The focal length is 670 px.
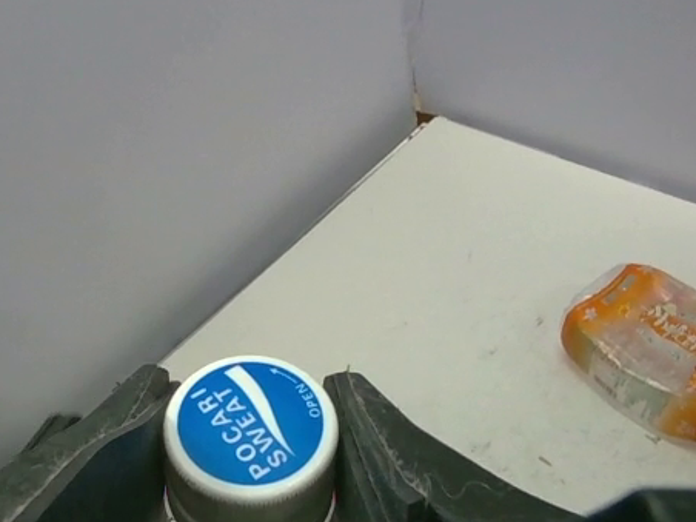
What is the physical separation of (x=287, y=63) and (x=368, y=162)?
9.04 inches

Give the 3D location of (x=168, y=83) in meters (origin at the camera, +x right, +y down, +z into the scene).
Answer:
(-0.180, -0.177, 0.663)

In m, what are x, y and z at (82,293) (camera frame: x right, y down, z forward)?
(-0.282, 0.034, 0.682)

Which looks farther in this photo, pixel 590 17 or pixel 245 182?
pixel 245 182

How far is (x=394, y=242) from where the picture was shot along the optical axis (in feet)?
2.69

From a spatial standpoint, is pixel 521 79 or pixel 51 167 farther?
pixel 521 79

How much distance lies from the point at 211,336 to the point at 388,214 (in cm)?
26.9

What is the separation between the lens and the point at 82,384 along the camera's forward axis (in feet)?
2.40

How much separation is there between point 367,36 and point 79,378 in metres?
0.54

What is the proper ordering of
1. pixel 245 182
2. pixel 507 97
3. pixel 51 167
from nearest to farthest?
pixel 51 167 < pixel 245 182 < pixel 507 97

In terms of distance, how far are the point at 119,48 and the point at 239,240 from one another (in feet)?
0.96

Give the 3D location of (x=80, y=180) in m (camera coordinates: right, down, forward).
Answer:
(-0.260, -0.078, 0.629)

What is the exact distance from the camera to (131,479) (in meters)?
0.09

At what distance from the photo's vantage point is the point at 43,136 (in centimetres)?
58.2

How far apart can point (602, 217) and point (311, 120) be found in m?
0.35

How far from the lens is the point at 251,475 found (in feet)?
0.34

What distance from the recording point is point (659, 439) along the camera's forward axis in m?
0.60

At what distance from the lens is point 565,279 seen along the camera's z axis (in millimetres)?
739

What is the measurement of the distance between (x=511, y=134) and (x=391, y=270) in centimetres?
26.2

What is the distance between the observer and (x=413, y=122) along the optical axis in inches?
39.37

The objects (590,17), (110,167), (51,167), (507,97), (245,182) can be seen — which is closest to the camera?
(51,167)

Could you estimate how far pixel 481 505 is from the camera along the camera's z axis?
74 millimetres

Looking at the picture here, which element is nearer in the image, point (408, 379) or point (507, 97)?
point (408, 379)
